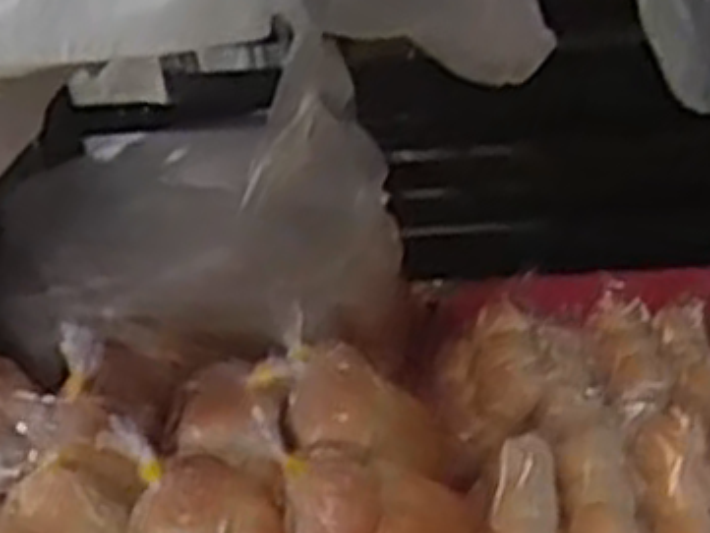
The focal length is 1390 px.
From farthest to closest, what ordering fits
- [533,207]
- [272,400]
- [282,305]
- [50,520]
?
[533,207], [282,305], [272,400], [50,520]

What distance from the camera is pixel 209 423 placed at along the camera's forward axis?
0.808 m

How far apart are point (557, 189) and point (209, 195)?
1.564 ft

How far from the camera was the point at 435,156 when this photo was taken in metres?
1.299

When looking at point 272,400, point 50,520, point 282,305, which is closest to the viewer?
point 50,520

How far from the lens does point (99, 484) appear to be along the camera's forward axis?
78.6 centimetres

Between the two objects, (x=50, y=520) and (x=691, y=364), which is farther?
(x=691, y=364)

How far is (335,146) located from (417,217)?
397 mm

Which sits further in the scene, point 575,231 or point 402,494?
point 575,231

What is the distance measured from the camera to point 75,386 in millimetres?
819

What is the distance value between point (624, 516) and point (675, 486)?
0.037 metres

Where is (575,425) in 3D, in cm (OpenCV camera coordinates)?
(13.1, 9.5, 81.9)

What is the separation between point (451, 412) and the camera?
88.4 centimetres

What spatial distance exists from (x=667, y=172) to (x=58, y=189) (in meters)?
0.566

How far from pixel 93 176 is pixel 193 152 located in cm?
6.7

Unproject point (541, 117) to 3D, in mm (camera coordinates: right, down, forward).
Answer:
(167, -133, 1247)

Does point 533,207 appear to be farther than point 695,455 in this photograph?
Yes

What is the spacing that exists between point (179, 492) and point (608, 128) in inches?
25.44

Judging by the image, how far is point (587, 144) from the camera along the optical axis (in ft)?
4.132

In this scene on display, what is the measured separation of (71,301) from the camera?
3.050 feet

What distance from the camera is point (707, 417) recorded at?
2.612ft

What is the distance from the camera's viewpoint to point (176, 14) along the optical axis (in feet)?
1.651

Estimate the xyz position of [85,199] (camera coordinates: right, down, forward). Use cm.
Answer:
(-17.4, -4.2, 94.5)
